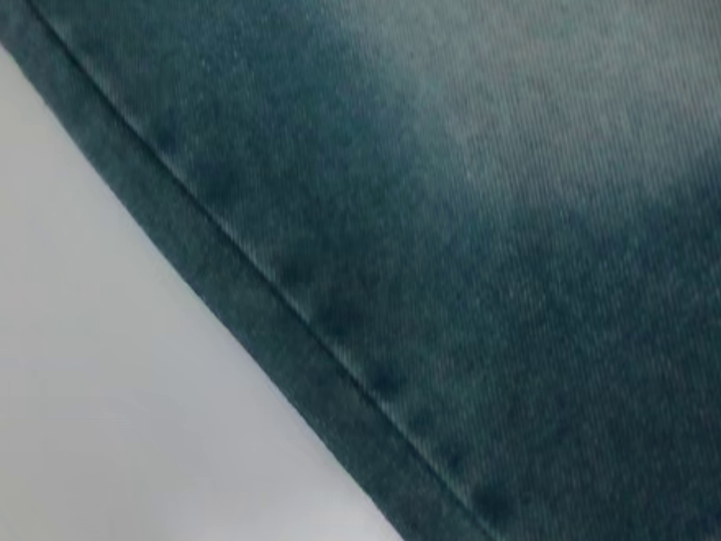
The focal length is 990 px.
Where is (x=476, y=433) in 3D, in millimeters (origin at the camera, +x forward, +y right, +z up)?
(218, 25, -36)

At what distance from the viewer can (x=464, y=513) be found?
21.7 cm

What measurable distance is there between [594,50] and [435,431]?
0.091 m

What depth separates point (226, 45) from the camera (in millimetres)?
252

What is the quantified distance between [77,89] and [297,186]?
7.2 cm

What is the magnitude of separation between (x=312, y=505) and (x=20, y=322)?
96mm

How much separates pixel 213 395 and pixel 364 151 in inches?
2.75

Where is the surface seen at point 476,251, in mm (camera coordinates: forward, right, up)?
(223, 26, 4)

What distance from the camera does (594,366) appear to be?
0.213m

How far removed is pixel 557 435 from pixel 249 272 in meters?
0.082

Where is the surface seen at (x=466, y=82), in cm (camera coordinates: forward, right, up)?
(22.9, 2.4, 4.3)

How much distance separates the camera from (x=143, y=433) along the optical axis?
24.7cm

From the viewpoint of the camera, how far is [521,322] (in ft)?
0.715

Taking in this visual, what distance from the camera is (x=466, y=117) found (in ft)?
0.749

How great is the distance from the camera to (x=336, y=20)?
0.242 metres

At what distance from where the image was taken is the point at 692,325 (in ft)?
0.678

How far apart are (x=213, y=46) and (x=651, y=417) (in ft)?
0.454

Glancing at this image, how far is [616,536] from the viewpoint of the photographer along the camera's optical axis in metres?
0.206
